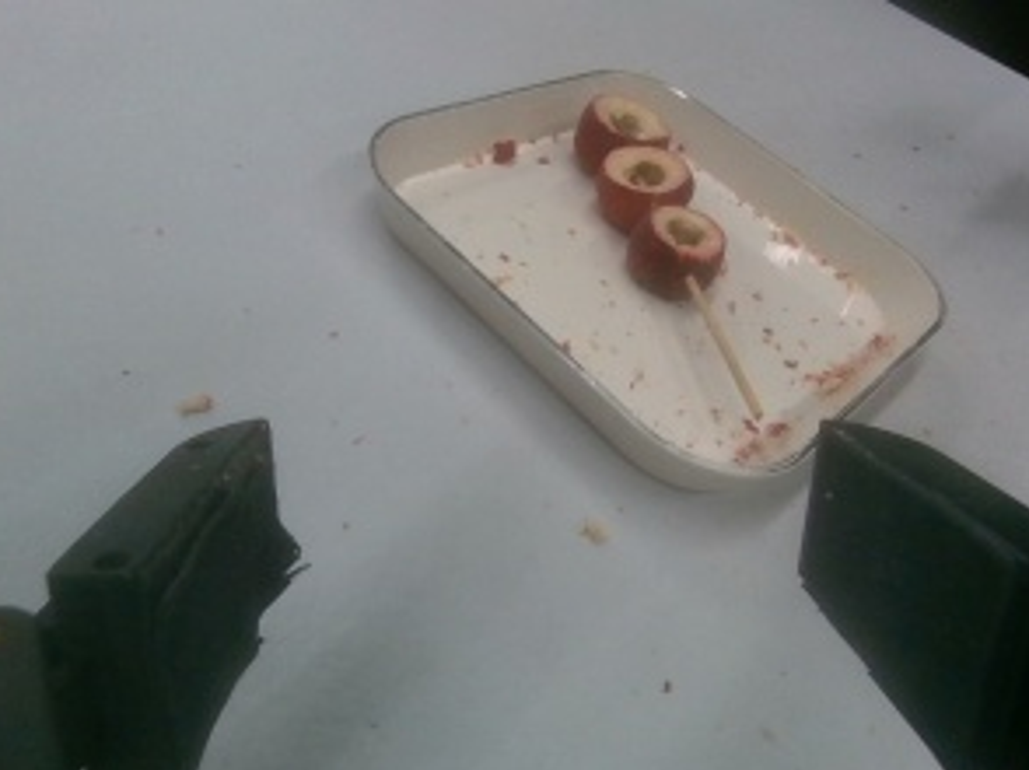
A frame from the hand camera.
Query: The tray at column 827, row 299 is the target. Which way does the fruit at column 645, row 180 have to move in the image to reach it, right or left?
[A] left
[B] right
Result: [B] right
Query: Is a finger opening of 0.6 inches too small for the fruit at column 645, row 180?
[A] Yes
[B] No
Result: [A] Yes
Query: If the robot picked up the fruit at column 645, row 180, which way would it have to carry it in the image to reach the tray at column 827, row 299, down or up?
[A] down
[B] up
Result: [A] down
